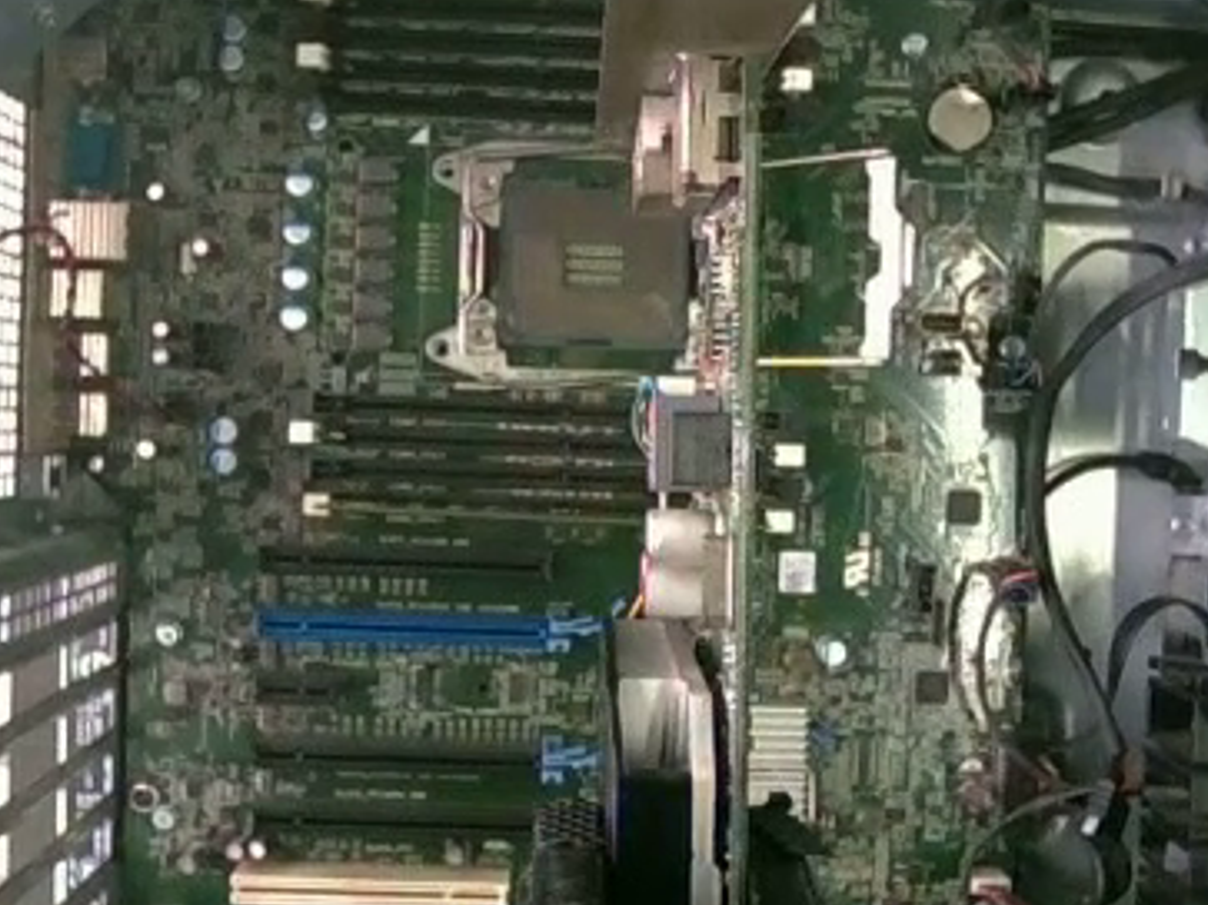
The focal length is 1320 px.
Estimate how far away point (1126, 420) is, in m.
0.430
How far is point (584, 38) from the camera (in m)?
0.407
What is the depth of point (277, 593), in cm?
41.0
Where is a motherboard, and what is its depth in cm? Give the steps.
Location: (407, 380)
Edges: (96, 477), (1004, 440)
Size in pixels = √((1004 - 96)² + (477 - 440)²) = 909 px
Actual size ≈ 28.6 cm
Distance = focal length · actual size / size in pixels = 1320 · 28.6 / 909 = 41.5 cm
